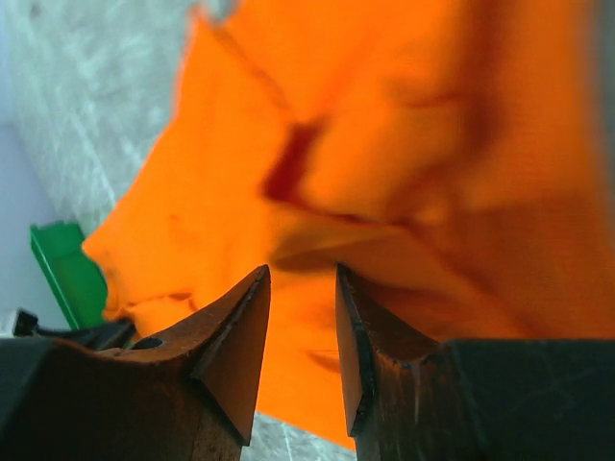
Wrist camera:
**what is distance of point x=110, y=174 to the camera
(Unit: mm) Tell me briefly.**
Relative to the camera, point x=110, y=174 sits at a depth of 370 millimeters.

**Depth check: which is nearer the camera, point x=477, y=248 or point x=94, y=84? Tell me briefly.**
Of point x=477, y=248 and point x=94, y=84, the one in front from the camera's view is point x=477, y=248.

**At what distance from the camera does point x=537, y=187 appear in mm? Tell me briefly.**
Looking through the camera, point x=537, y=187 is about 93 millimeters away.

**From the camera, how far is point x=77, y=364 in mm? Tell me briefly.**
From where the picture was taken, point x=77, y=364 is about 38 millimeters away.

